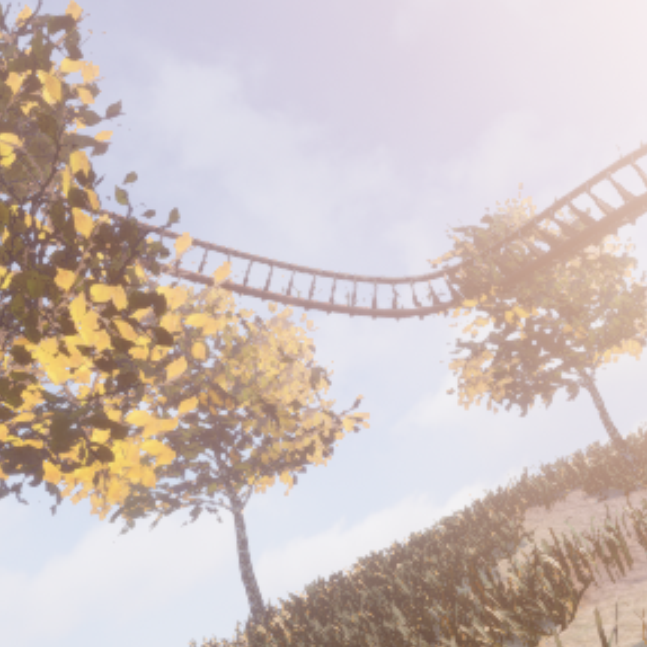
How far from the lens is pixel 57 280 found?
47.0 feet

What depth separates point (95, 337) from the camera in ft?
49.2

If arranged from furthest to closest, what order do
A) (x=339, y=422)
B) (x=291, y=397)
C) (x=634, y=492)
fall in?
(x=339, y=422)
(x=291, y=397)
(x=634, y=492)

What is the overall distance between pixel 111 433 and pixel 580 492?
19250 mm

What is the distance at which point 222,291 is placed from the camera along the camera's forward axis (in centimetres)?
3273

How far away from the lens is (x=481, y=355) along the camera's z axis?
98.8 ft

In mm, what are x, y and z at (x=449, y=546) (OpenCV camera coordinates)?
(4493, 7497, 25272)

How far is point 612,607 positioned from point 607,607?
143 mm

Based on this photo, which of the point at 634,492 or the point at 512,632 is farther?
the point at 634,492

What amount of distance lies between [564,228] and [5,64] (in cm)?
1776

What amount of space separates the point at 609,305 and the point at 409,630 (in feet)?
44.3

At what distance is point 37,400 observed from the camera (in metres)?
16.2

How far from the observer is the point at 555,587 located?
16.1 m

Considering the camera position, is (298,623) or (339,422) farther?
(339,422)

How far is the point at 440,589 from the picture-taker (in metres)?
19.2

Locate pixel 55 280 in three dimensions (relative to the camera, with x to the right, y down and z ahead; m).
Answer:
(-4.90, -0.91, 14.31)

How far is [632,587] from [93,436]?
12.8 meters

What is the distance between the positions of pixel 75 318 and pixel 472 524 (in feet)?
63.4

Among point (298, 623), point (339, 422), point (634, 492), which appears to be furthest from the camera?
point (339, 422)

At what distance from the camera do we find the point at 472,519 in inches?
1160

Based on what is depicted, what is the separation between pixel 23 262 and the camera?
14628 millimetres

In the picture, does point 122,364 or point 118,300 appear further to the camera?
point 122,364

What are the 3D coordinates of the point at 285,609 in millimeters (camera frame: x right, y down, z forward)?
(-1146, 10289, 28157)
